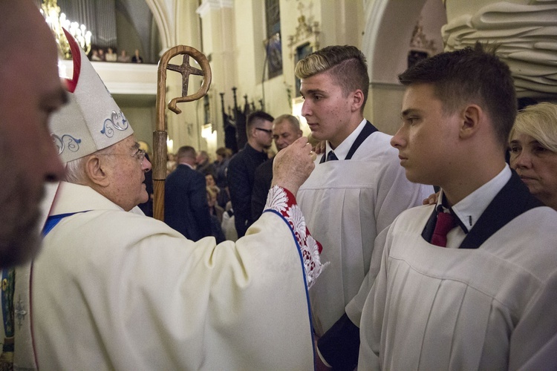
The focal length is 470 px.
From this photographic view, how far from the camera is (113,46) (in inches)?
771

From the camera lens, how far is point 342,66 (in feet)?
6.99

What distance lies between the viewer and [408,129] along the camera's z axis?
1.48 meters

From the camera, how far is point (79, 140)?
1.56m

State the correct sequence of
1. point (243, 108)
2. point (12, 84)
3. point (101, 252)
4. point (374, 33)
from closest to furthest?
1. point (12, 84)
2. point (101, 252)
3. point (374, 33)
4. point (243, 108)

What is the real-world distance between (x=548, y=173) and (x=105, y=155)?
1.70 m

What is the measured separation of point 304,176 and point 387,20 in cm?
671

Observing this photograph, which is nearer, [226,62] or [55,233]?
[55,233]

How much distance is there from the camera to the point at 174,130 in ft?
53.5

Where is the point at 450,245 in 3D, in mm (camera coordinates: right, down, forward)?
(492, 171, 1331)

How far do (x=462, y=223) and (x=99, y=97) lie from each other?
50.5 inches

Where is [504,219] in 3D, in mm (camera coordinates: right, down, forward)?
(585, 87, 1205)

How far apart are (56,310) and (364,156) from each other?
4.37ft

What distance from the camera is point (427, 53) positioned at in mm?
9094

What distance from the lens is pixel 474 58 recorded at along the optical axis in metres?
1.38

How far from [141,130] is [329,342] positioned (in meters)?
20.3

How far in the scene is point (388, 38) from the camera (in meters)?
7.81

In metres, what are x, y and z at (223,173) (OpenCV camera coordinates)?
(-0.84, -0.19, 7.20)

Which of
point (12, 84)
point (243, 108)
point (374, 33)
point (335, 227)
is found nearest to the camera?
point (12, 84)

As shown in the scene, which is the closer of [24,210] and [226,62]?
[24,210]

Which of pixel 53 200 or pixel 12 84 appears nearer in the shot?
pixel 12 84

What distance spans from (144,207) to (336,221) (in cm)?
350

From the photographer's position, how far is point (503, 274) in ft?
3.73
